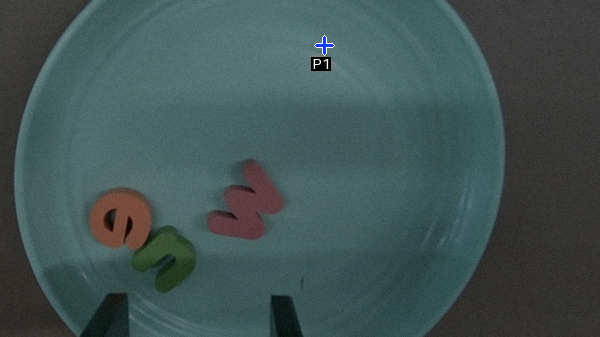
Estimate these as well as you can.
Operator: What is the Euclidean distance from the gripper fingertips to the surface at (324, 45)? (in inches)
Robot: 4.7 inches, roughly.
